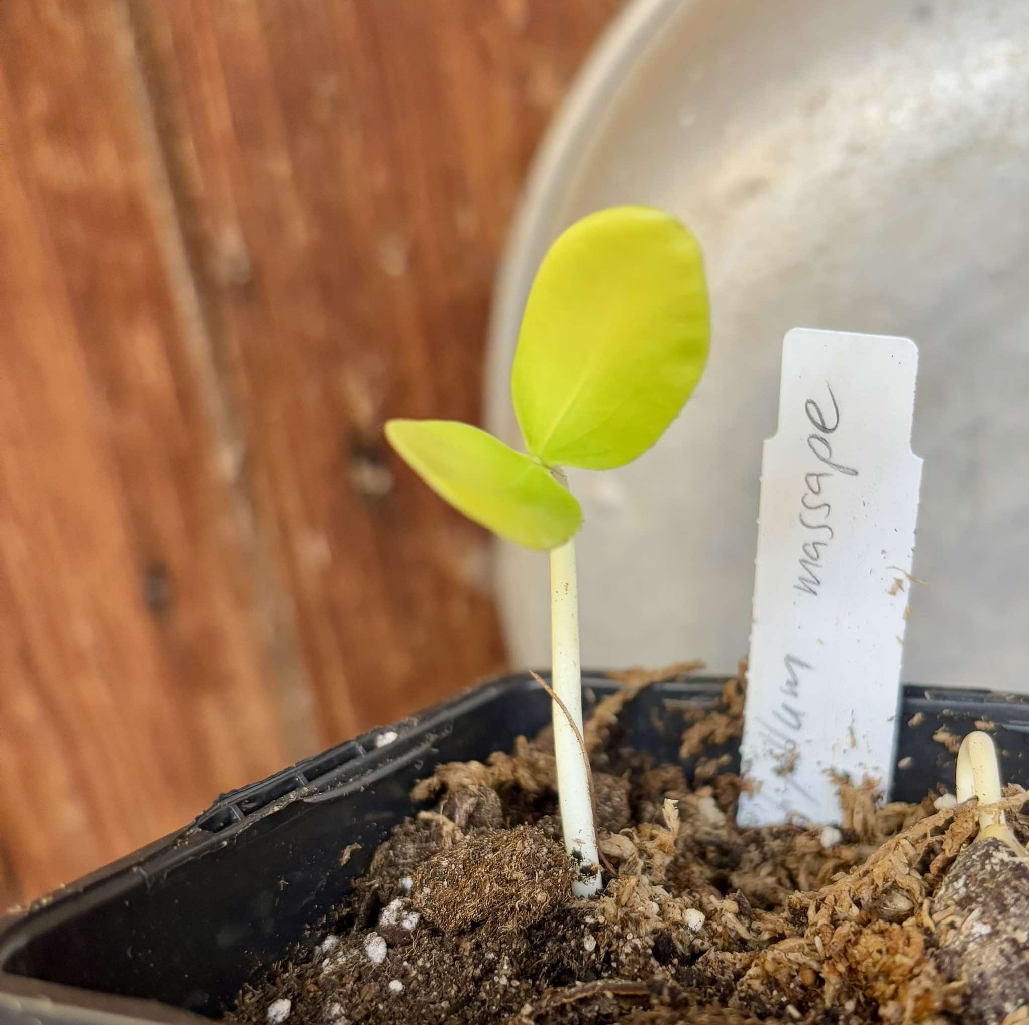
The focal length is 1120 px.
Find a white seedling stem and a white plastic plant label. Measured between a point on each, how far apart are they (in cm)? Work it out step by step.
White seedling stem: at (563, 727), depth ≈ 11.2 cm
White plastic plant label: at (829, 575), depth ≈ 12.1 cm
Difference across the image ≈ 3.3 cm
Depth difference = 12.1 - 11.2 = 0.9 cm
Total distance = √(difference across the image² + depth difference²) = √(3.3² + 0.9²) = 3.4 cm
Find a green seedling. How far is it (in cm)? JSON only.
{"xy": [576, 418], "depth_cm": 9.8}
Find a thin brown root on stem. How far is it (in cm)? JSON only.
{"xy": [585, 759], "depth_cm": 11.2}
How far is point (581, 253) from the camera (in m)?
0.091
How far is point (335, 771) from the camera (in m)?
0.118
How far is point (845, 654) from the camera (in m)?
0.123
